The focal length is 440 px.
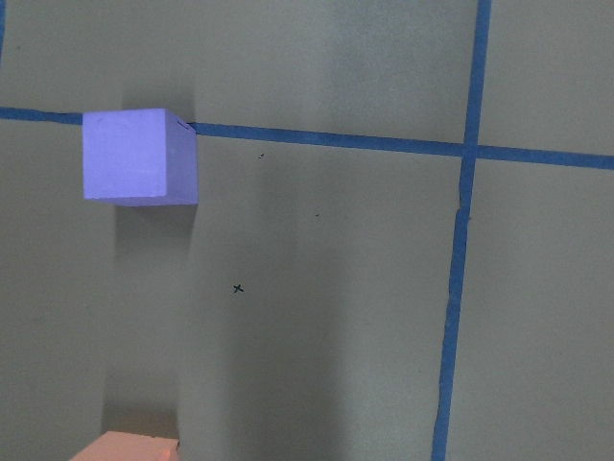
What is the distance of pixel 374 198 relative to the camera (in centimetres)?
34.3

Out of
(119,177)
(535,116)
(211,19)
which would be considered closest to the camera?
(119,177)

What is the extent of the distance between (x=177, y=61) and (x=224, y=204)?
12.3 cm

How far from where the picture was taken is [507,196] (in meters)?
0.333

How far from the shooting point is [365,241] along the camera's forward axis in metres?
0.342

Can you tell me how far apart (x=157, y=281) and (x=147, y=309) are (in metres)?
0.024

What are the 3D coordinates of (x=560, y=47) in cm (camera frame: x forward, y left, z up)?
(33.2, -19.0, 13.6)

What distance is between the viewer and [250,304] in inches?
13.77

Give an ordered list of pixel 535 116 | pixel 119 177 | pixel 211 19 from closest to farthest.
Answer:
pixel 119 177 → pixel 535 116 → pixel 211 19

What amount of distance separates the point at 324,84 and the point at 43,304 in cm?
29.3

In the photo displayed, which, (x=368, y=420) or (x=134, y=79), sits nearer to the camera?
(x=368, y=420)

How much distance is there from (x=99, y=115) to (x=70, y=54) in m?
0.112

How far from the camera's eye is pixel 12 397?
1.207 feet

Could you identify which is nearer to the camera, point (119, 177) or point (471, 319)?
point (119, 177)

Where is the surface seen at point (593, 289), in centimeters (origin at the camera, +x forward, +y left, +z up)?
(32.5, -20.9, -4.4)

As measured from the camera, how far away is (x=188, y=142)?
1.117ft

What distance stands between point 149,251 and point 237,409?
144 millimetres

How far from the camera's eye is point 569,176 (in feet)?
1.079

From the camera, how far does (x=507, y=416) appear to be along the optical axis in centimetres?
32.8

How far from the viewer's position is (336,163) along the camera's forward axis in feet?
1.136

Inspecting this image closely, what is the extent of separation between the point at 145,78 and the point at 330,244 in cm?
20.4

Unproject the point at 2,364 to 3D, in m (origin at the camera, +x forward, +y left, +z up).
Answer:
(0.369, 0.256, -0.113)
